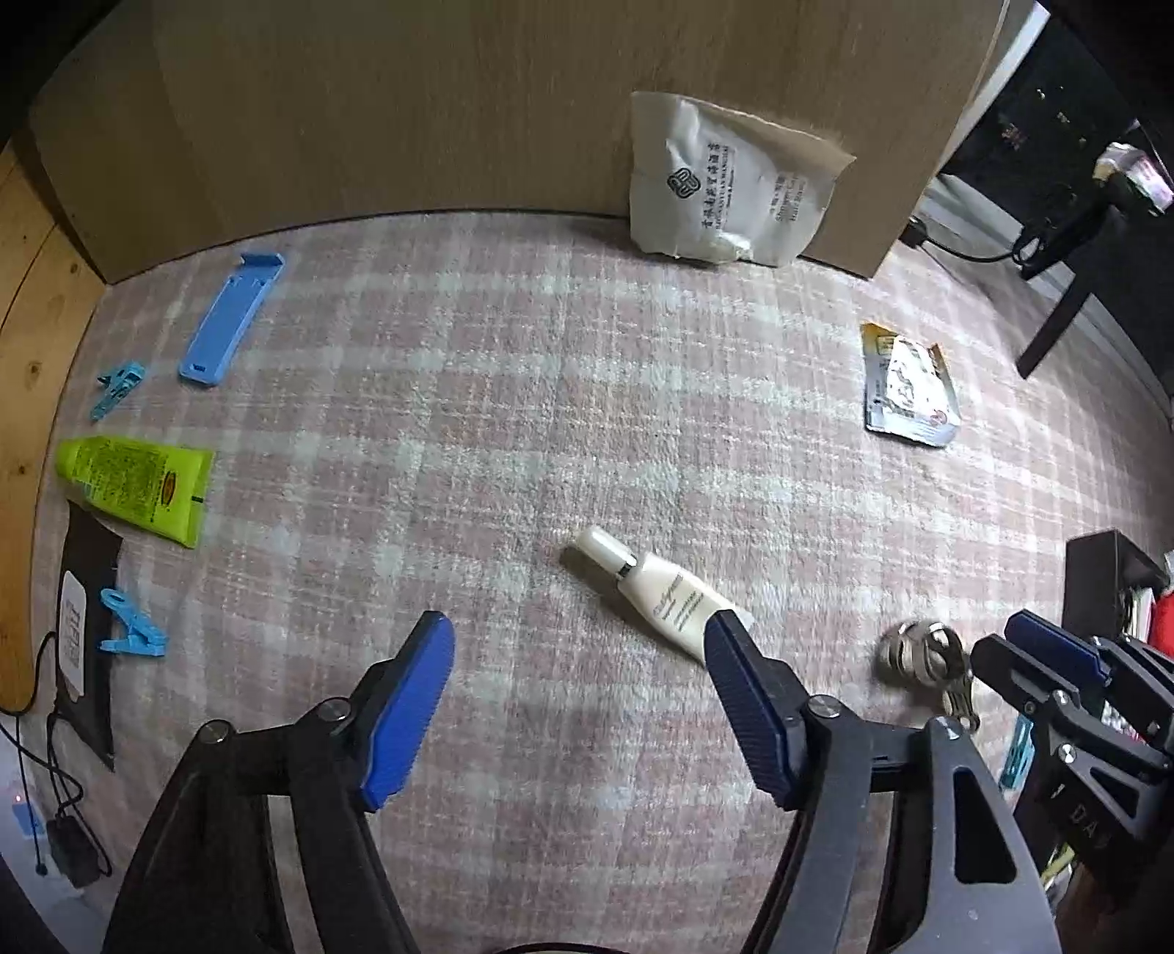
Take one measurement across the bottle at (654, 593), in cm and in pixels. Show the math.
Real span ≈ 2.0 cm
Opposite edges: (641, 613), (676, 564)
Apparent span = √((676 - 641)² + (613 - 564)²) = 60 px
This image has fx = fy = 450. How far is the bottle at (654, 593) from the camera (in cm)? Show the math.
Distance = focal length × real span / apparent span = 450 × 2.0 / 60 = 15.0 cm
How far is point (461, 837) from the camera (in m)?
0.137
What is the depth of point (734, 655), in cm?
9.3
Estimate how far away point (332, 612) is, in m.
0.148
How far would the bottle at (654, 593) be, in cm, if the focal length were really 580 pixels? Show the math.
Distance = focal length × real span / apparent span = 580 × 2.0 / 60 = 19.3 cm
